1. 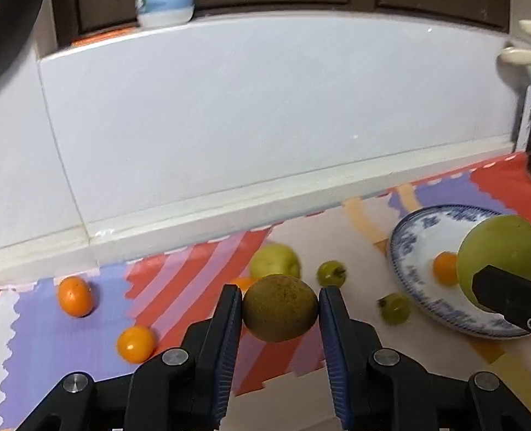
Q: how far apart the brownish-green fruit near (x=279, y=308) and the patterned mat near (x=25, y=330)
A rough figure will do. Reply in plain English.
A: Estimated: 33 centimeters.
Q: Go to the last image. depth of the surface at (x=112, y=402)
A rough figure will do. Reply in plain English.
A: Looks like 6 centimeters.
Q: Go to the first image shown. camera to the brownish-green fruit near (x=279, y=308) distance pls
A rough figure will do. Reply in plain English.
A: The camera is 11 centimeters from the brownish-green fruit near (x=279, y=308).
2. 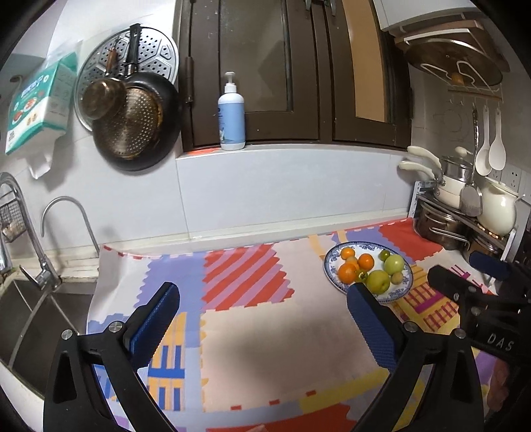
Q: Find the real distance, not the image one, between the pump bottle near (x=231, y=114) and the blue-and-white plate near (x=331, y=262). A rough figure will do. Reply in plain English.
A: The distance is about 40 centimeters.
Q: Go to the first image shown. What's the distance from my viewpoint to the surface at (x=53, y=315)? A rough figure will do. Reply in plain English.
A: The depth is 30 centimeters.
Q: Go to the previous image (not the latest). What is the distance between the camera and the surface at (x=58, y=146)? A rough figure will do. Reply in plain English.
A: It's roughly 29 centimeters from the lens.
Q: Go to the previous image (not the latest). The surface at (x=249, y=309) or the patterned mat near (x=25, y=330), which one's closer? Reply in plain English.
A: That's the surface at (x=249, y=309).
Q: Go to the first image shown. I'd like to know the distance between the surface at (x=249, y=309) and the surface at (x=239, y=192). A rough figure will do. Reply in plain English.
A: My estimate is 28 centimeters.
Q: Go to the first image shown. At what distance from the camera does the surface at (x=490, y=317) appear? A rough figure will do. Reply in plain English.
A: Approximately 25 centimeters.
